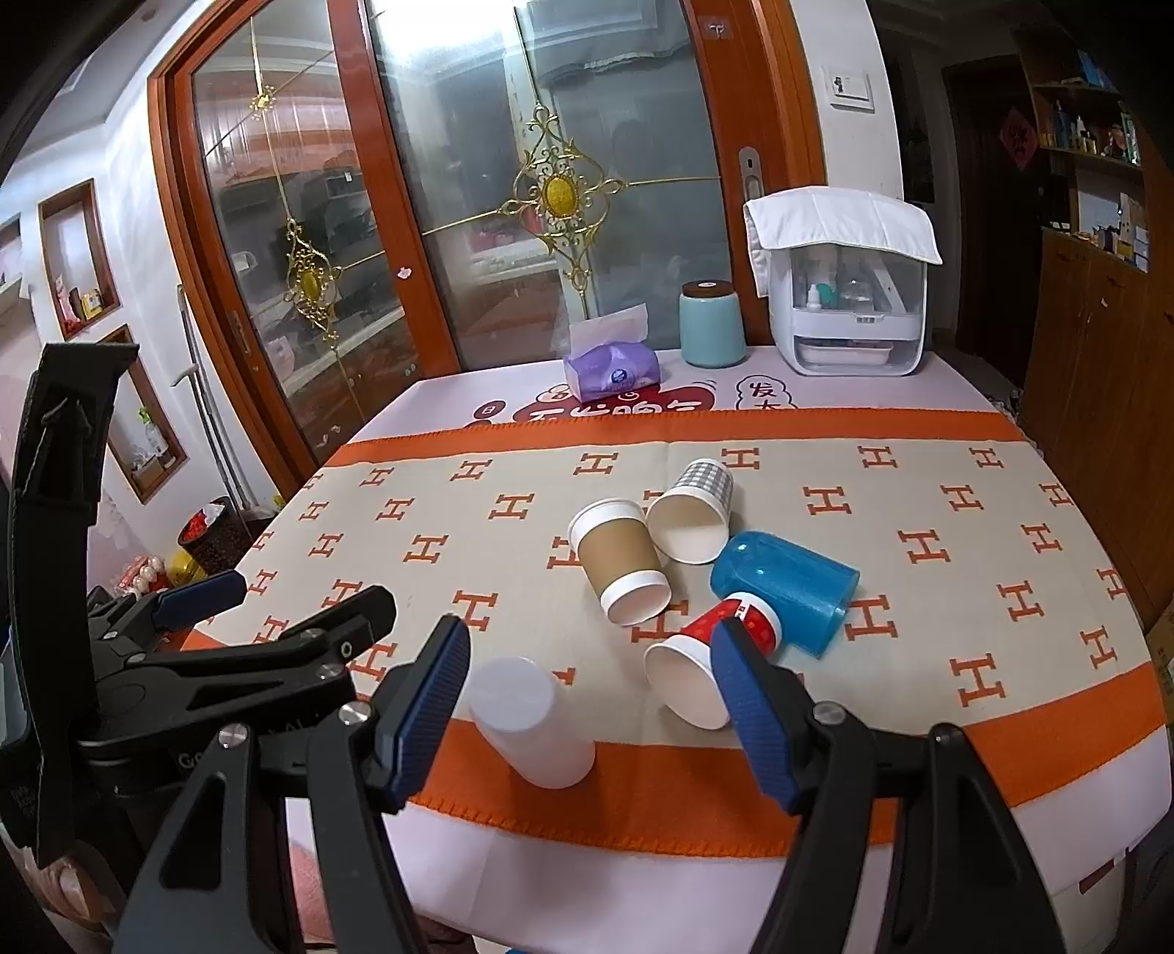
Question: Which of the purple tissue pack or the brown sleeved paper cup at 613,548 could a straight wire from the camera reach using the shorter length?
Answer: the brown sleeved paper cup

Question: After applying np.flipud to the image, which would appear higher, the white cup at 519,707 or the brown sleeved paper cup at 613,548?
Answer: the white cup

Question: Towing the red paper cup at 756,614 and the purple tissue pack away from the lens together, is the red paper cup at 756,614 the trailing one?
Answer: yes

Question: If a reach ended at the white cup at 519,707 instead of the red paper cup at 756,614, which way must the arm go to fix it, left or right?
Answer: right

